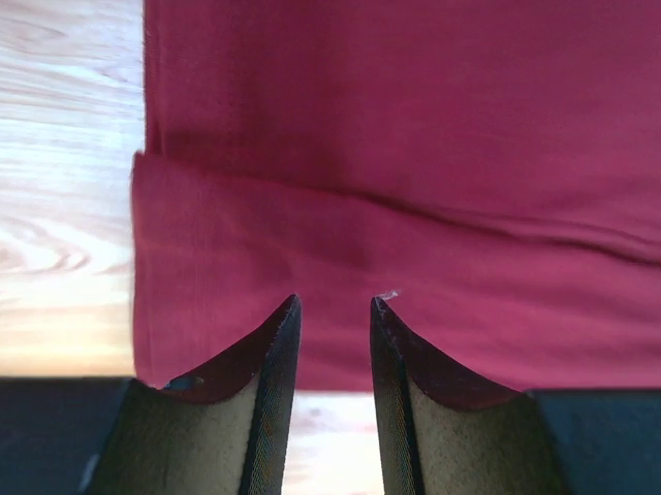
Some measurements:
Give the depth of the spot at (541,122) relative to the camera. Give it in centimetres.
12.8

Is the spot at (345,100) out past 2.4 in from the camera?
Yes

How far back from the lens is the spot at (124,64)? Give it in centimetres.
10.8

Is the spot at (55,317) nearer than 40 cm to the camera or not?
Yes

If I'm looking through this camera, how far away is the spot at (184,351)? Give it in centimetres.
17.5

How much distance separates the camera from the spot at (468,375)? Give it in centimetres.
8.0

